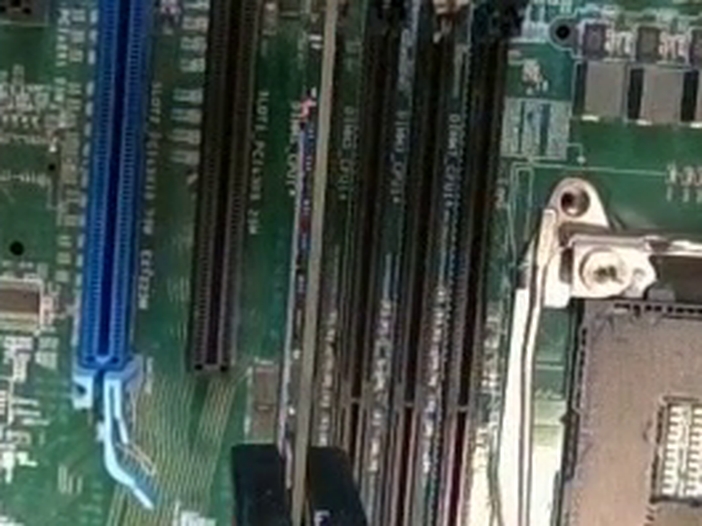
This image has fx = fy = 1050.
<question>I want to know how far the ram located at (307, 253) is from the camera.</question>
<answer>About 201 millimeters.</answer>
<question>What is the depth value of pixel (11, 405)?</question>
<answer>About 205 millimeters.</answer>
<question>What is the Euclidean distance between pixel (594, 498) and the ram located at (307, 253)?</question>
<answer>About 74 millimeters.</answer>
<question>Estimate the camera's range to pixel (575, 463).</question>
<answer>About 215 millimeters.</answer>
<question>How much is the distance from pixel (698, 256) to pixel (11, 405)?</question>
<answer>About 137 millimeters.</answer>
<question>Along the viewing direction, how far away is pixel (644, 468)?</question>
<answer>About 216 millimeters.</answer>
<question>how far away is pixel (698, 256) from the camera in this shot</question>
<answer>About 211 millimeters.</answer>
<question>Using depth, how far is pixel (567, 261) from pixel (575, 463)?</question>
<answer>About 40 millimeters.</answer>
